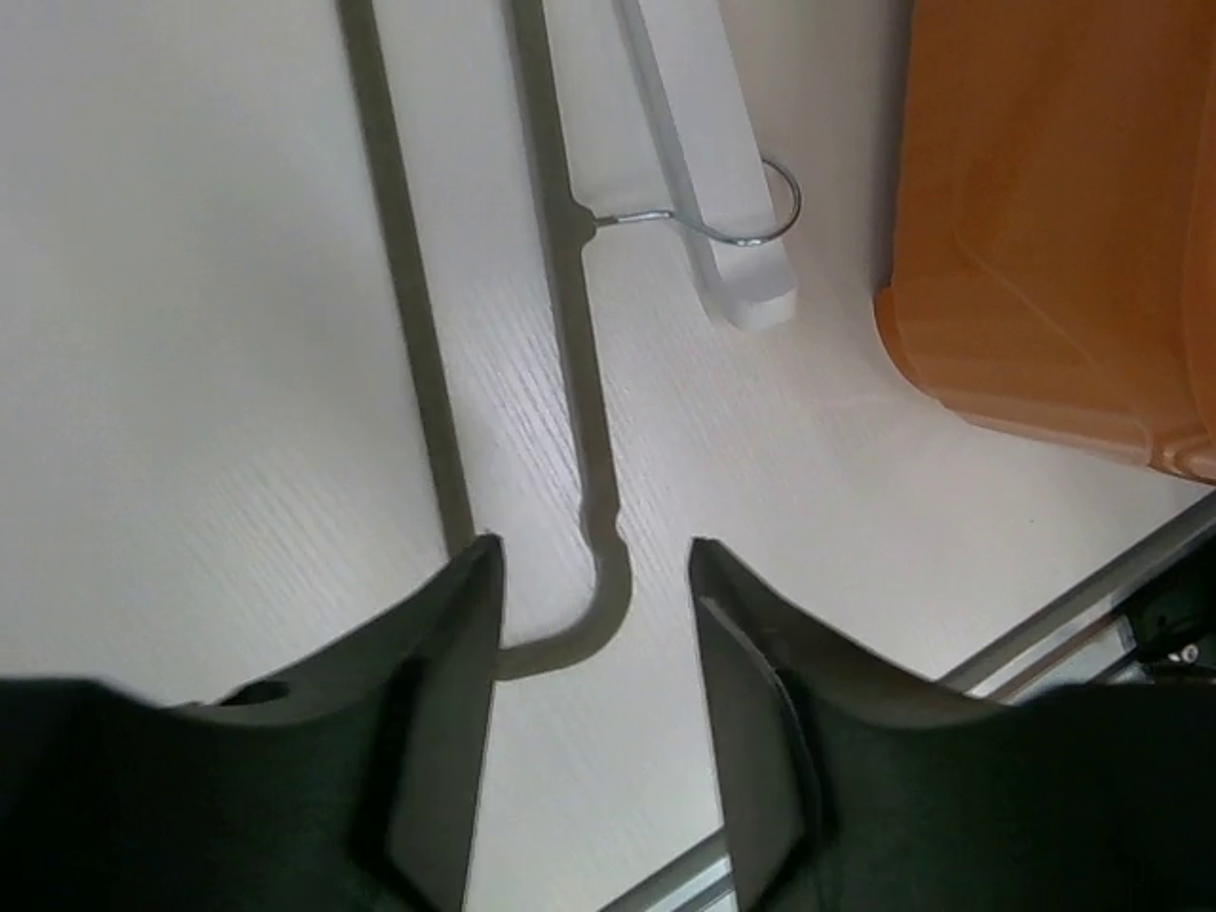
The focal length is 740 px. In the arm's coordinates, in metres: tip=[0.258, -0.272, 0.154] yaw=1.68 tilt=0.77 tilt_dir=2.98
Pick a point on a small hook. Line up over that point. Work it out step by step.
Small hook: pixel (690, 223)
Spot straight below the gripper: (512, 463)
Offset right in the image ≈ 0.070 m
Offset up in the image ≈ 0.094 m
Image right, in the arm's axes = (cos(yaw), sin(yaw)) = (cos(1.68), sin(1.68)) = (-0.109, 0.994)
Image up, in the arm's axes = (-sin(yaw), cos(yaw)) = (-0.994, -0.109)
Move = offset right × image right + offset up × image up = 0.070 × (-0.109, 0.994) + 0.094 × (-0.994, -0.109) = (-0.101, 0.059) m
Goal = tip + move = (0.258, -0.272) + (-0.101, 0.059) = (0.157, -0.213) m
Length of the move = √((-0.101)² + 0.059²) = 0.117 m
Lined up to begin with (within 0.02 m)? 0.117 ≥ 0.02, so no
